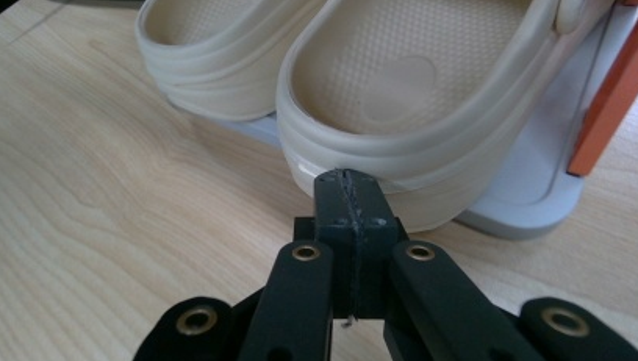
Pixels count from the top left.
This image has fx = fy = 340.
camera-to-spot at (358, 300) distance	7.8 cm.
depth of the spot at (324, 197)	8.8 cm.
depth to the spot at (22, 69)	28.5 cm.
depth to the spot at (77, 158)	21.6 cm.
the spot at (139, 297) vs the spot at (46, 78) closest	The spot at (139, 297).
